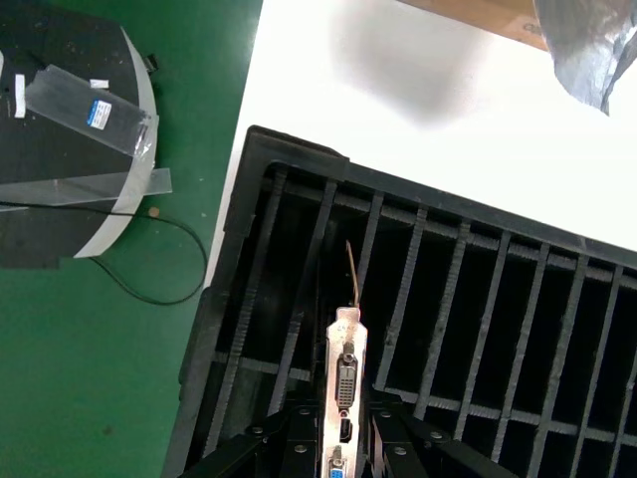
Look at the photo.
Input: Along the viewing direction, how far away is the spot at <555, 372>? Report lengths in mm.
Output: Depth: 350 mm.
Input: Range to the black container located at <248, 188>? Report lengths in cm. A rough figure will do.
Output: About 27 cm.
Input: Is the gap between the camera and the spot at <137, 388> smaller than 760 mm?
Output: no
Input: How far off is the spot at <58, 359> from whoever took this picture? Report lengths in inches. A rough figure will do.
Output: Close to 40 in.
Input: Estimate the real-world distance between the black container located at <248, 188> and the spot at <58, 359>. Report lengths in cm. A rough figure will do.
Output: Estimated: 105 cm.
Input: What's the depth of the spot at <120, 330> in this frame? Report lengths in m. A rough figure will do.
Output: The camera is 1.05 m from the spot at <120, 330>.
